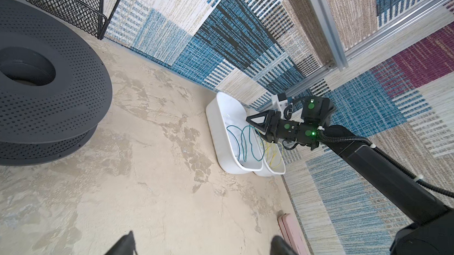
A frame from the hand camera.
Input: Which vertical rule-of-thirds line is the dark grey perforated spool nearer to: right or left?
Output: Left.
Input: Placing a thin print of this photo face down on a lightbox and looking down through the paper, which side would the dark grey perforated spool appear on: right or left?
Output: Right.
